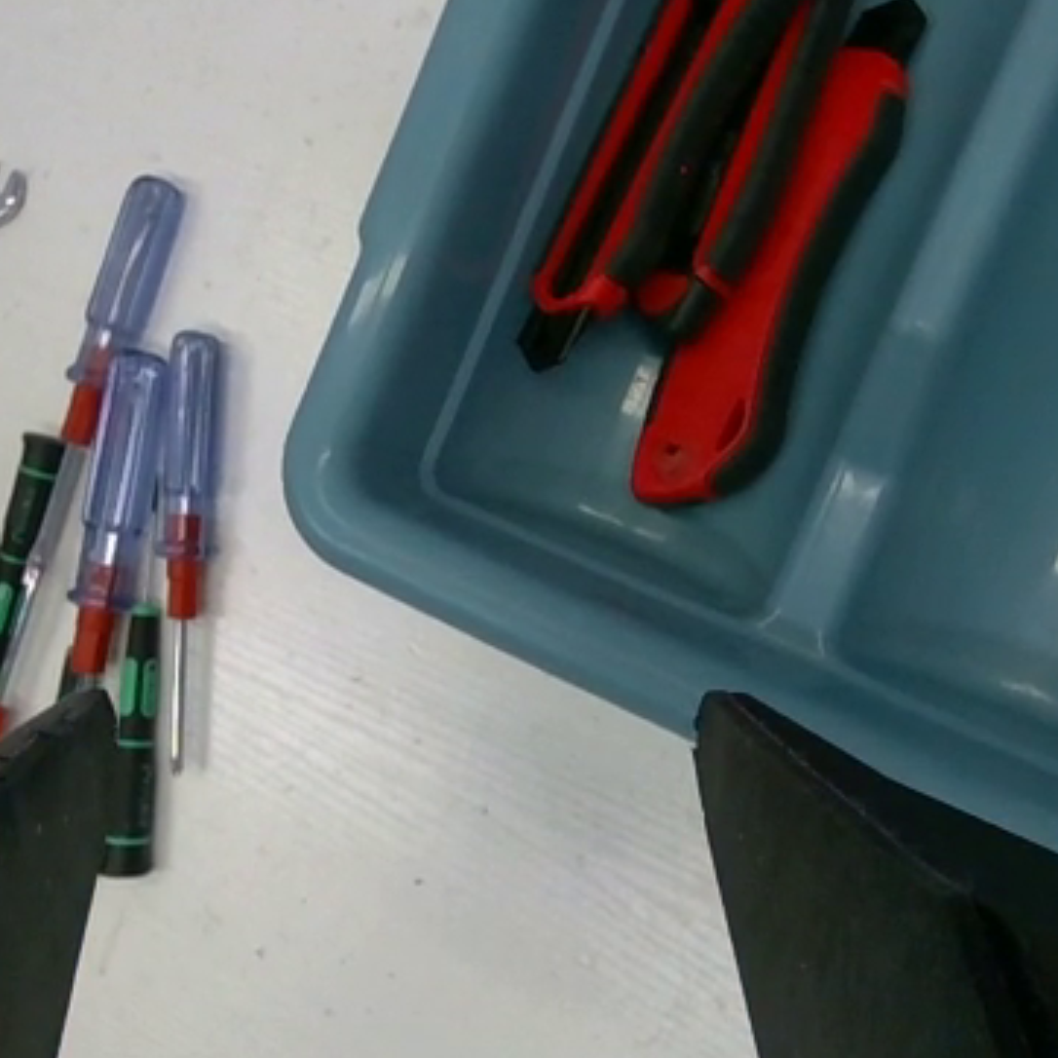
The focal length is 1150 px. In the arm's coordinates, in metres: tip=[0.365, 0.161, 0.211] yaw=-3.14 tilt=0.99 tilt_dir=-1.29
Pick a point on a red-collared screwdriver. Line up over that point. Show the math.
Red-collared screwdriver: at (188, 460)
Going straight down, the gripper lands at: (618, 684)
Error right in the picture ~ -0.170 m
Error up in the picture ~ 0.076 m
Picture right, in the arm's axes = (cos(yaw), sin(yaw)) = (cos(-3.14), sin(-3.14)) = (-1.000, -0.002)
Picture up, in the arm's axes = (-sin(yaw), cos(yaw)) = (0.002, -1.000)
Move = error right * picture right + error up * picture up = -0.170 * (-1.000, -0.002) + 0.076 * (0.002, -1.000) = (0.170, -0.076) m
Target = tip + move = (0.365, 0.161) + (0.170, -0.076) = (0.535, 0.085) m
Distance to move = sqrt(0.170**2 + (-0.076)**2) = 0.186 m
Lined up before moving (within 0.02 m)? 0.186 >= 0.02, so no
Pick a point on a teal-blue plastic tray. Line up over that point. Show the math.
Teal-blue plastic tray: at (1027, 562)
Going straight down, the gripper lands at: (618, 684)
Error right in the picture ~ 0.096 m
Error up in the picture ~ 0.031 m
Picture right, in the arm's axes = (cos(yaw), sin(yaw)) = (cos(-3.14), sin(-3.14)) = (-1.000, -0.002)
Picture up, in the arm's axes = (-sin(yaw), cos(yaw)) = (0.002, -1.000)
Move = error right * picture right + error up * picture up = 0.096 * (-1.000, -0.002) + 0.031 * (0.002, -1.000) = (-0.096, -0.031) m
Target = tip + move = (0.365, 0.161) + (-0.096, -0.031) = (0.269, 0.130) m
Distance to move = sqrt((-0.096)**2 + (-0.031)**2) = 0.101 m
Lined up before moving (within 0.02 m)? 0.101 >= 0.02, so no
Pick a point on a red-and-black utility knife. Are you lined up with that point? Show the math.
Red-and-black utility knife: at (723, 401)
Going straight down, the gripper lands at: (618, 684)
Error right in the picture ~ 0.019 m
Error up in the picture ~ 0.078 m
Picture right, in the arm's axes = (cos(yaw), sin(yaw)) = (cos(-3.14), sin(-3.14)) = (-1.000, -0.002)
Picture up, in the arm's axes = (-sin(yaw), cos(yaw)) = (0.002, -1.000)
Move = error right * picture right + error up * picture up = 0.019 * (-1.000, -0.002) + 0.078 * (0.002, -1.000) = (-0.019, -0.078) m
Target = tip + move = (0.365, 0.161) + (-0.019, -0.078) = (0.346, 0.083) m
Distance to move = sqrt((-0.019)**2 + (-0.078)**2) = 0.080 m
Lined up (within 0.02 m)? 0.080 >= 0.02, so no
